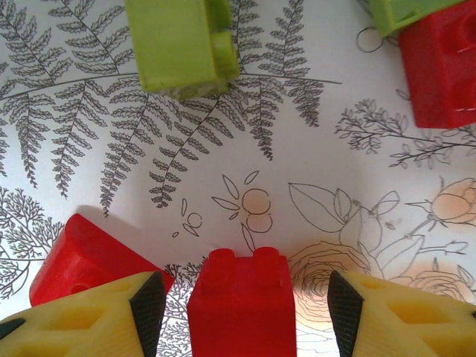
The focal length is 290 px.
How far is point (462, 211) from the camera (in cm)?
10.3
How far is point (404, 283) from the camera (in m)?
0.110
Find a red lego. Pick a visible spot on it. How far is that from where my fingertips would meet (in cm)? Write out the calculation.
Where the fingertips would meet: at (246, 284), depth: about 9.4 cm
Red lego: at (240, 308), depth: about 8.1 cm
Forward = object depth - fingertip depth = 8.1 - 9.4 = -1.3 cm
Right of the fingertips: about -0.2 cm
Down from the fingertips: about 0.2 cm
Distance = sqrt(forward^2 + right^2 + down^2) = sqrt((-1.3)^2 + (-0.2)^2 + 0.2^2) = 1.3 cm
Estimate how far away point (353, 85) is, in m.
0.097
